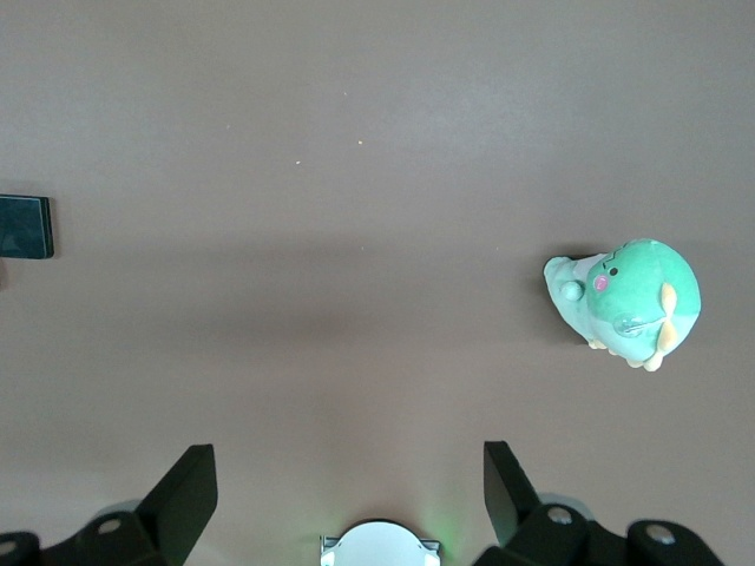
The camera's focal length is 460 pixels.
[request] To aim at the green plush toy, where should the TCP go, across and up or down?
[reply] Right: 10.0 inches; up: 0.5 inches.
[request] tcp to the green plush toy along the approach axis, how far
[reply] Approximately 10.8 inches.
